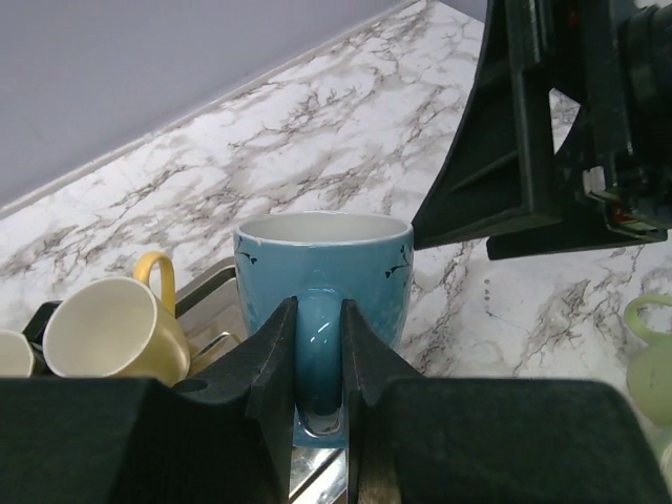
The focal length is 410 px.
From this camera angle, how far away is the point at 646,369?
33.7cm

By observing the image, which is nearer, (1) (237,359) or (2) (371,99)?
(1) (237,359)

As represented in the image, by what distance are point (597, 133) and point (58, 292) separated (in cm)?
48.8

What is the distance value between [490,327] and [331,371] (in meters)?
0.302

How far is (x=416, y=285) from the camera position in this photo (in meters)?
0.416

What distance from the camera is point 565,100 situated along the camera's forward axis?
55.6 cm

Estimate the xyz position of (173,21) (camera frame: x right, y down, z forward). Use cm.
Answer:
(-20.3, -28.9, 49.9)

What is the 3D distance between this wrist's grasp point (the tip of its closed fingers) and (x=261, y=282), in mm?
26

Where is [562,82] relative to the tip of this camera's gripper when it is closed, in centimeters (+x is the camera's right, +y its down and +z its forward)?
(9.0, -8.4, 0.3)

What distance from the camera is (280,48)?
24.56 inches

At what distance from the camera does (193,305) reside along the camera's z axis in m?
0.412

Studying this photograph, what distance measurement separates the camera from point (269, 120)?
22.01 inches

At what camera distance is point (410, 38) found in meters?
0.650

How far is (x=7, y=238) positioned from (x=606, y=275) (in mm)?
657

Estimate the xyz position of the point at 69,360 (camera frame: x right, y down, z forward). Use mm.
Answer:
(-191, 73, 289)

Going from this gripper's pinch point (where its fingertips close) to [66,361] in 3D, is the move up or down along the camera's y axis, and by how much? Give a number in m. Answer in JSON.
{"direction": "down", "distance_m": 0.055}

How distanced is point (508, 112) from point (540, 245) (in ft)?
0.287

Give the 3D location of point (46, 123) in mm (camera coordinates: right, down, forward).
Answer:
(-344, -157, 478)

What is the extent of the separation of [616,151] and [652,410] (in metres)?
0.299

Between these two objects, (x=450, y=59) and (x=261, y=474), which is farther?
(x=450, y=59)

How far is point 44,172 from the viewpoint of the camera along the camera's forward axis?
0.510m

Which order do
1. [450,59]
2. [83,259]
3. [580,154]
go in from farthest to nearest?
[450,59] → [83,259] → [580,154]

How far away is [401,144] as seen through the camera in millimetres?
524

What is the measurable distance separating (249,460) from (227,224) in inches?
16.80

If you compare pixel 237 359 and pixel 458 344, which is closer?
pixel 237 359

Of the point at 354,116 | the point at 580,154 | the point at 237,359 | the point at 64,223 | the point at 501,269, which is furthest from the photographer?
the point at 354,116

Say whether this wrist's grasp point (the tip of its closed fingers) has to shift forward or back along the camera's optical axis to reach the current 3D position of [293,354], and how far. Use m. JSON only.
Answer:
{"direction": "back", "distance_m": 0.041}
